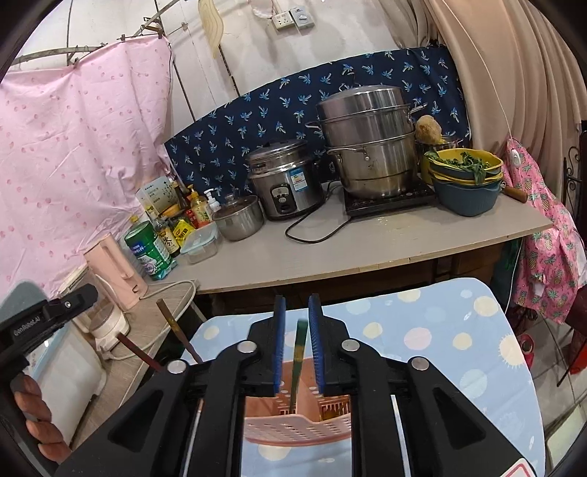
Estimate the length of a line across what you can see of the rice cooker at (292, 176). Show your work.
Real size ~ 23.5 cm
Edge pixels: (253, 187), (317, 170)
Apparent size = sqrt((317 - 253)**2 + (187 - 170)**2) = 66 px
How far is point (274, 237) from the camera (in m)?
0.74
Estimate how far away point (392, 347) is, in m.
0.33
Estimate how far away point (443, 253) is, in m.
0.43
